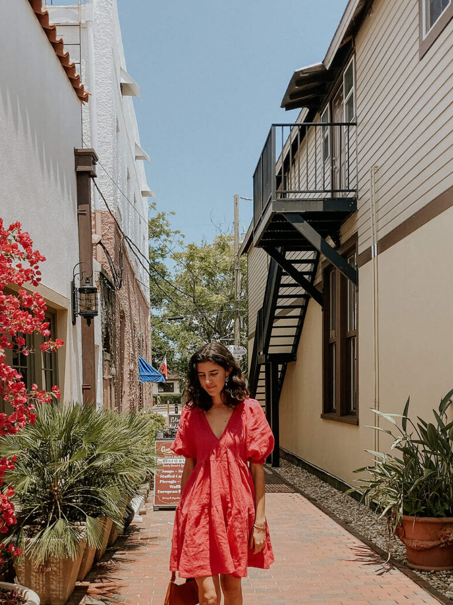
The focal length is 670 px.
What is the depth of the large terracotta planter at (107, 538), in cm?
594.9
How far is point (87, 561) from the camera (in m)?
5.50
